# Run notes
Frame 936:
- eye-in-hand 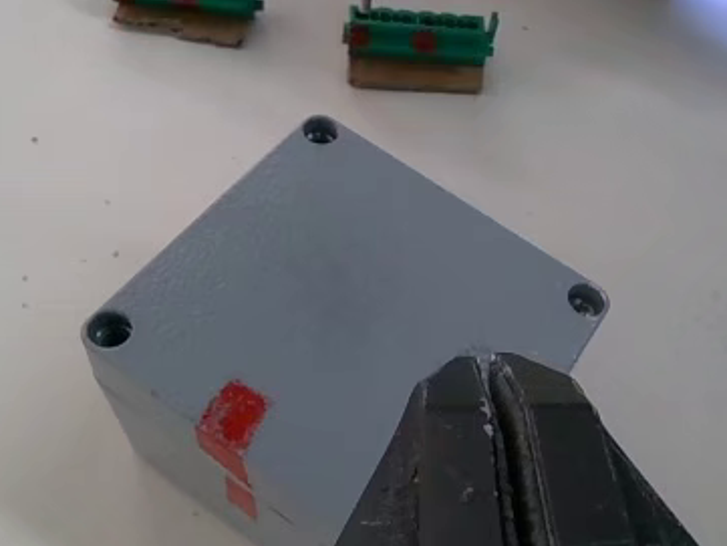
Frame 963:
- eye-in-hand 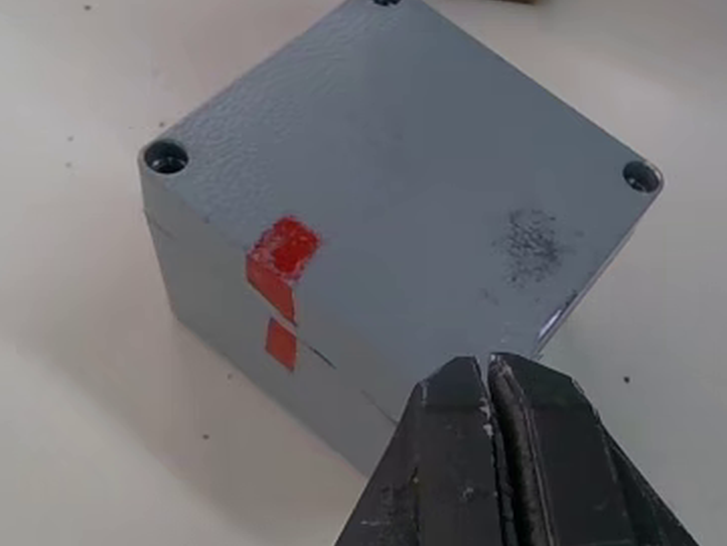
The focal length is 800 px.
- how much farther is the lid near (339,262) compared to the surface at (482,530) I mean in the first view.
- 9.5cm.
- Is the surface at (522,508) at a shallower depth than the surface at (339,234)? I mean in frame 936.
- Yes.
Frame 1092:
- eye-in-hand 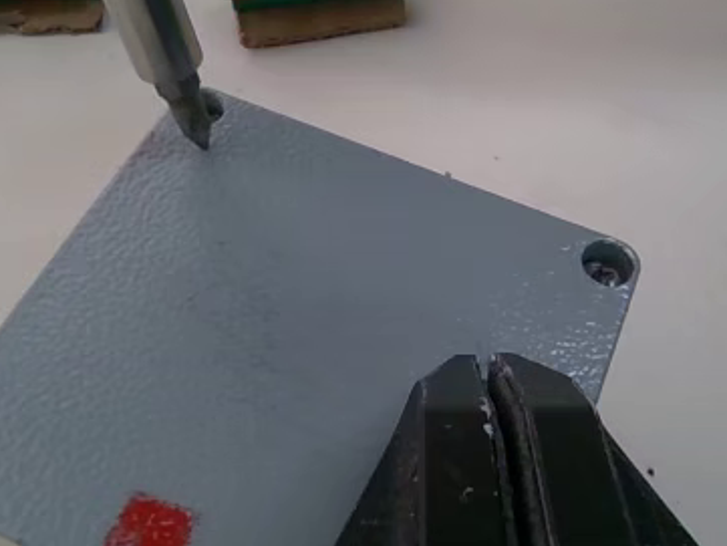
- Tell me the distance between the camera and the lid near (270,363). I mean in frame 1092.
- 10.6cm.
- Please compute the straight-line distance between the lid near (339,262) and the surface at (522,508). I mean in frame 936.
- 9.5cm.
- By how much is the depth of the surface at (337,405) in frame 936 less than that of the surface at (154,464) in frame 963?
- 3.3cm.
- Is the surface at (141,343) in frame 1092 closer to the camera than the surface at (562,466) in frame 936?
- No.
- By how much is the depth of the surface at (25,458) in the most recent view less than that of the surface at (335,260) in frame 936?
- 5.9cm.
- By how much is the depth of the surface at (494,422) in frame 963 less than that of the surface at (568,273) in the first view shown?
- 8.3cm.
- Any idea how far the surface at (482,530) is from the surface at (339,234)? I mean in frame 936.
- 10.4cm.
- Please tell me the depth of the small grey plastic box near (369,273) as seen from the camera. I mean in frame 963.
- 13.9cm.
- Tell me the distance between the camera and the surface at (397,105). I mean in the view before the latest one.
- 15.9cm.
